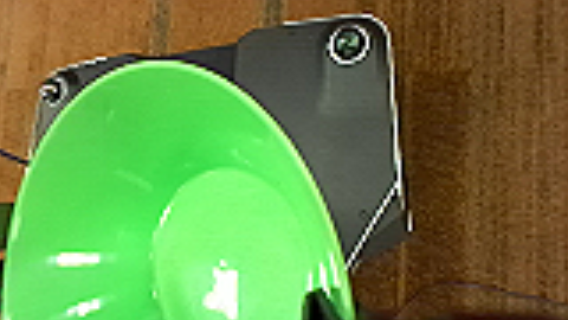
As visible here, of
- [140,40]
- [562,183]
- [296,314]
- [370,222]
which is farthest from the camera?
[140,40]

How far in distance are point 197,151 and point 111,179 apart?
0.163 ft

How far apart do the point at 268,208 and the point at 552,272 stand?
69.7 centimetres

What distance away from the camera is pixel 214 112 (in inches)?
6.19

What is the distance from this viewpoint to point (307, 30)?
47.9cm

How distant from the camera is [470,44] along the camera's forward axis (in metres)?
0.674

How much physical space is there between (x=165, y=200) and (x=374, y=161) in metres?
0.306

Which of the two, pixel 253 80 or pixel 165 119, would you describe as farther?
pixel 253 80

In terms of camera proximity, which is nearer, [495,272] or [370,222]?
[370,222]

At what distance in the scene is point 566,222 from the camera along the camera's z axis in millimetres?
606

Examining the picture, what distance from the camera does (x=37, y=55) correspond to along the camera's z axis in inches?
39.25

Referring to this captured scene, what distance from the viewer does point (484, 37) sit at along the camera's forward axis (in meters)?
0.669

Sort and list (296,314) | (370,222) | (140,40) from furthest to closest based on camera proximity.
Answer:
1. (140,40)
2. (370,222)
3. (296,314)

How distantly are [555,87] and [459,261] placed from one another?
0.388 m

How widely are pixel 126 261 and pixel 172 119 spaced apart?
87 mm

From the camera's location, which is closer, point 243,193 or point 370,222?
point 243,193

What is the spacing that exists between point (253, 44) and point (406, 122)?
1.241 feet

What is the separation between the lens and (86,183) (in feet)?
0.568

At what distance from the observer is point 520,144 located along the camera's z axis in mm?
639

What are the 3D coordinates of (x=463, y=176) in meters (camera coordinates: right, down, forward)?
(0.364, 0.033, 0.655)

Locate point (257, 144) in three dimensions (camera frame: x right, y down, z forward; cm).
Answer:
(-1.3, -0.8, 15.2)

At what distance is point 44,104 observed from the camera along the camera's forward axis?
0.584 meters

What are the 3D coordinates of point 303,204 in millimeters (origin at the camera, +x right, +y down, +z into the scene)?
(8, 19, 138)
